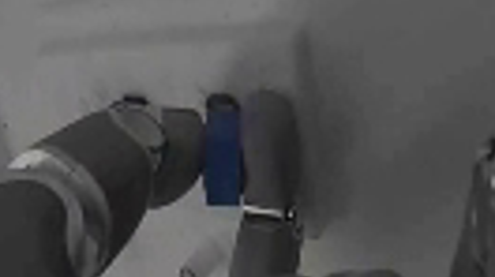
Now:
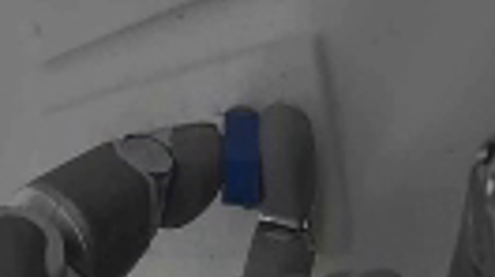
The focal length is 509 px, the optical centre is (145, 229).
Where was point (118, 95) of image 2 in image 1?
[106, 51]
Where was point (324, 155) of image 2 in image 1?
[304, 149]
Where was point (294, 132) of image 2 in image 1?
[277, 122]
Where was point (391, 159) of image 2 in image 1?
[375, 159]
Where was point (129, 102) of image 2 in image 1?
[117, 60]
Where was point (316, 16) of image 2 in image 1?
[303, 6]
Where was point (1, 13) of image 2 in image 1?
out of view
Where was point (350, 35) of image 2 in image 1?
[338, 32]
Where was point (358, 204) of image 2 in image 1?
[340, 191]
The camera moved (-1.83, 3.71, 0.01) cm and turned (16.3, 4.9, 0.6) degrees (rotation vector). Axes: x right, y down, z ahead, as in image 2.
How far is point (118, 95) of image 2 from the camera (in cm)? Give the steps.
Match in image 1: (106, 51)
Lens distortion: too large to triangulate
Depth by eye ≈ 16.9 cm
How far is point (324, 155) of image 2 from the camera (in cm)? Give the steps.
Match in image 1: (304, 149)
Lens distortion: too large to triangulate
Depth by eye ≈ 13.5 cm
